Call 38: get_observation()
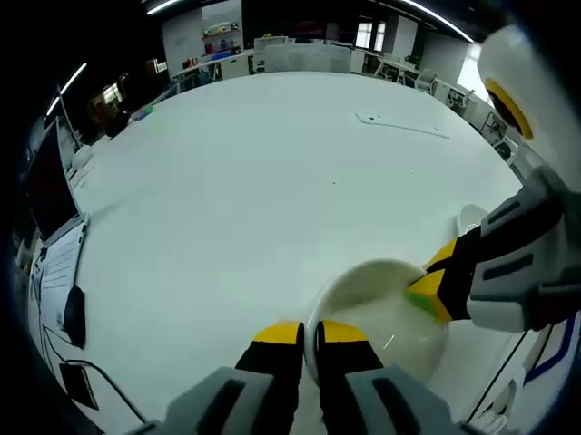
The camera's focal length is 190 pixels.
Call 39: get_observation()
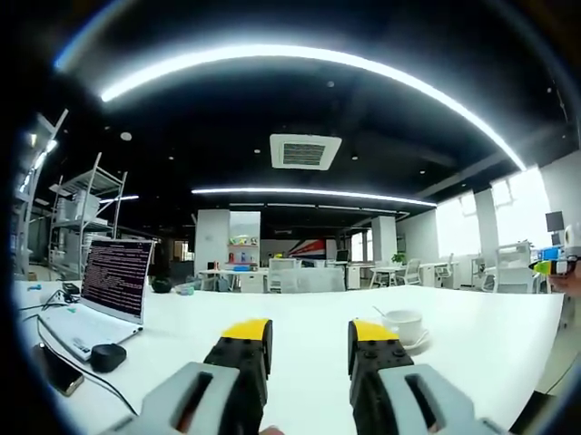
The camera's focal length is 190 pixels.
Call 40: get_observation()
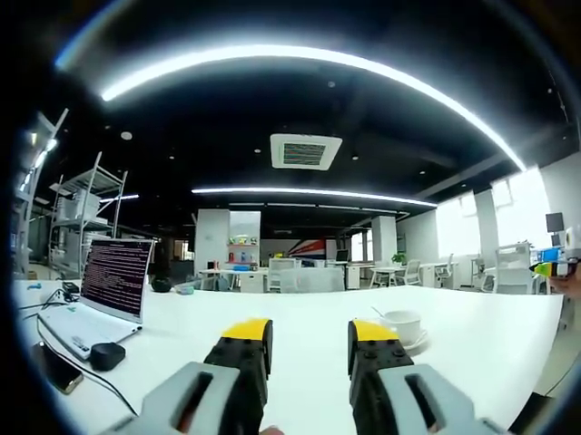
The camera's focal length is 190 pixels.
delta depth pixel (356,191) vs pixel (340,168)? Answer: 42.9 inches
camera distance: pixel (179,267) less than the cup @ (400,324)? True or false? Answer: False
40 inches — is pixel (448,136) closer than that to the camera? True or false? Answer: False
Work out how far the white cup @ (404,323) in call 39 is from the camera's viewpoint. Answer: 12.9 inches
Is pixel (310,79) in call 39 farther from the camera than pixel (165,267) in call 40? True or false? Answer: False
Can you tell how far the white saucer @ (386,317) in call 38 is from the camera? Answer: 4.9 inches
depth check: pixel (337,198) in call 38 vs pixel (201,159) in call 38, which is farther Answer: Pixel (201,159) in call 38
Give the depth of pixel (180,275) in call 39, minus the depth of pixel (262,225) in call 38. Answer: 165.6 inches
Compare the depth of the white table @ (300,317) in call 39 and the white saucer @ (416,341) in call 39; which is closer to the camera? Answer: The white saucer
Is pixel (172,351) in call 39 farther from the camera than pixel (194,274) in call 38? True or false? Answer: True
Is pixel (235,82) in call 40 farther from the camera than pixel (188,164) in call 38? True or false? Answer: True
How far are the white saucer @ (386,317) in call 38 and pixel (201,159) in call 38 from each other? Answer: 13.2 inches
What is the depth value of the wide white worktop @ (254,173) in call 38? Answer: 10.0 inches
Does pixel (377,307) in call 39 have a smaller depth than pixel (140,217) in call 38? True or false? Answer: False
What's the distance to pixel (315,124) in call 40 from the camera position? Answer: 88.0 inches
